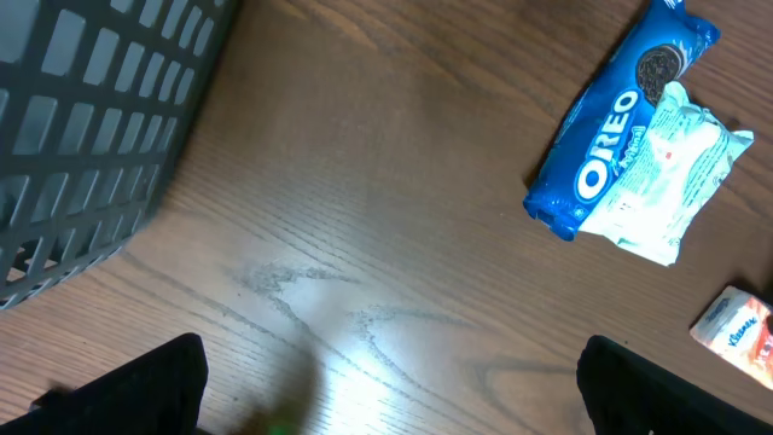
how far in front of the tool tip is the orange packet located at (731, 330), along the approach

To be level with the orange packet located at (731, 330), the gripper must still advance 7.0 in.

With respect to the gripper, is the orange packet located at (731, 330) located on the left or on the right?

Relative to my fingers, the orange packet located at (731, 330) is on my right.

